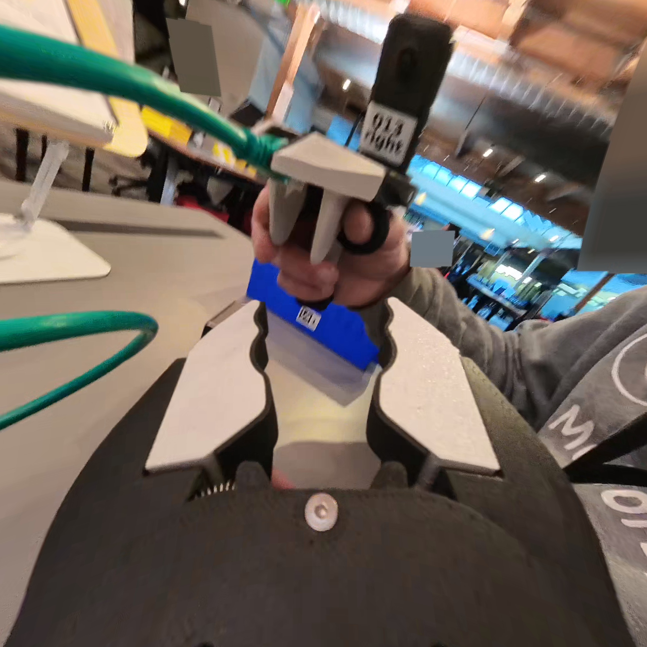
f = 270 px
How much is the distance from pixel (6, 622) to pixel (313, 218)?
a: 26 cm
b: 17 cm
a

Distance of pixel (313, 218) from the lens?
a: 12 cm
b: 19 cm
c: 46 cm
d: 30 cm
b

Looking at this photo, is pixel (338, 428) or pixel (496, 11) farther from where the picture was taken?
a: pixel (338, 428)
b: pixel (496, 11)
b

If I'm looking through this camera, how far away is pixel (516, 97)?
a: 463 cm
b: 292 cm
b

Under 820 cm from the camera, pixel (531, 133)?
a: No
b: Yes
b

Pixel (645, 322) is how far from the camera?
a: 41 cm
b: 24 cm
b

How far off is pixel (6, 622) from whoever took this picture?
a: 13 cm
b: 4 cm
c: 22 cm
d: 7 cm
a

